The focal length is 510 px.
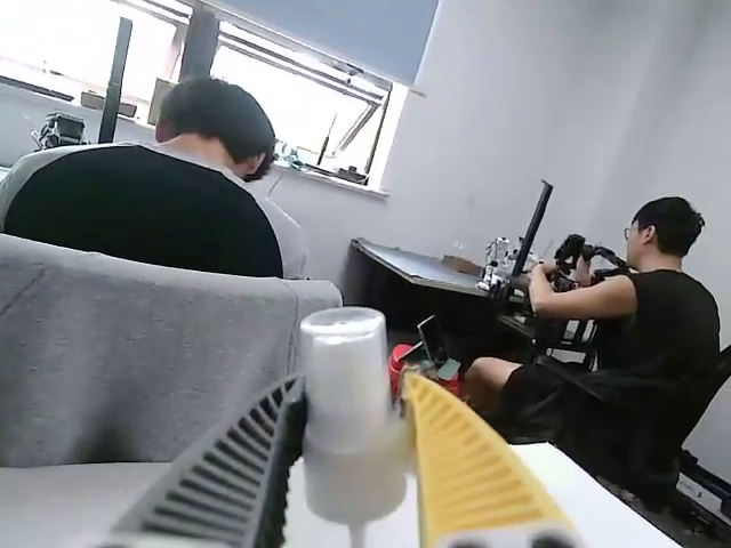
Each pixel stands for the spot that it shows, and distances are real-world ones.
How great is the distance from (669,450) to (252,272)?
1.423 m

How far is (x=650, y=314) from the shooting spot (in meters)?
1.497

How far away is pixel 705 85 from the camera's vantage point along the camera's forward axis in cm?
248.7

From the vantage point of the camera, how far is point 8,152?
1.888m

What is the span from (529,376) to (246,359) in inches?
52.37

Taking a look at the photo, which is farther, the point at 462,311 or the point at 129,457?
the point at 462,311

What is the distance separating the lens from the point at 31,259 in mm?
410

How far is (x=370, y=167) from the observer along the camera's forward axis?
2466 millimetres

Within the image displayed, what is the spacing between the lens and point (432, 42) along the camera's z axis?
93.91 inches

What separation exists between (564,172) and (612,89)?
0.487 m

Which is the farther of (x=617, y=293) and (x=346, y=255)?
(x=346, y=255)

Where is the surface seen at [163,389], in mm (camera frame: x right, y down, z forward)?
(-191, 107, 487)

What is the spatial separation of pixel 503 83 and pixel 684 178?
39.19 inches

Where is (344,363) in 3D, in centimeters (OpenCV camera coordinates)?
(-0.5, 1.9, 10.9)

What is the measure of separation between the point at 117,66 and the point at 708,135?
8.296 ft

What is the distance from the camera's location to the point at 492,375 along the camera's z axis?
1.727 m

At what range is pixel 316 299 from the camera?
21.27 inches

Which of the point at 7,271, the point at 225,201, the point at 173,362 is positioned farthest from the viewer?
the point at 225,201

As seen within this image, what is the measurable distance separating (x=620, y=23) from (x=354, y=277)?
6.396 ft

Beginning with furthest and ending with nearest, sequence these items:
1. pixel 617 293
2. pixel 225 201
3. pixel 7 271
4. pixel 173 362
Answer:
pixel 617 293
pixel 225 201
pixel 173 362
pixel 7 271

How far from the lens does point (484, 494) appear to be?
3.33 inches

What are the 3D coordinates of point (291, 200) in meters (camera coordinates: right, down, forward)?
(-0.338, -0.342, 2.326)

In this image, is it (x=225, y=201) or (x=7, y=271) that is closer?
(x=7, y=271)
